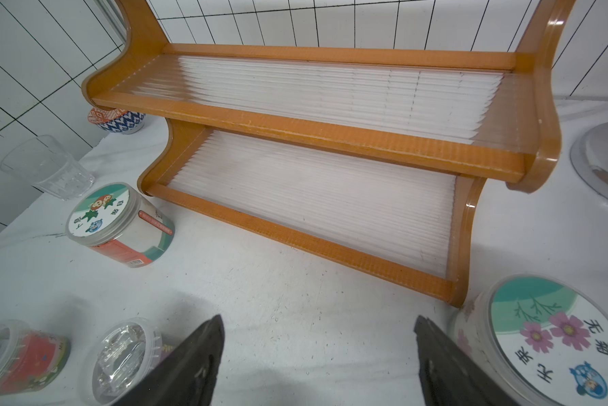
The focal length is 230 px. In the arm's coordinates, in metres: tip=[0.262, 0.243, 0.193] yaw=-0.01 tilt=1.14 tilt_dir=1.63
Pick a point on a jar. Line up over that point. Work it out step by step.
Jar: at (116, 223)
Where the gripper would land: (343, 369)
Gap right in the image ≈ -0.264 m
Gap up in the image ≈ 0.131 m
Image right, in the arm's axes = (cos(yaw), sin(yaw)) = (cos(-0.01), sin(-0.01)) = (1.000, -0.010)
Image up, in the arm's axes = (-sin(yaw), cos(yaw)) = (0.010, 1.000)
Move = gap right × image right + gap up × image up = -0.264 × (1.000, -0.010) + 0.131 × (0.010, 1.000) = (-0.263, 0.134) m
New position = tip + move = (0.262, 0.243) + (-0.263, 0.134) = (-0.001, 0.377) m
Distance to move = √((-0.263)² + 0.134²) = 0.295 m
Lined up before the move (within 0.02 m)? 0.295 ≥ 0.02, so no
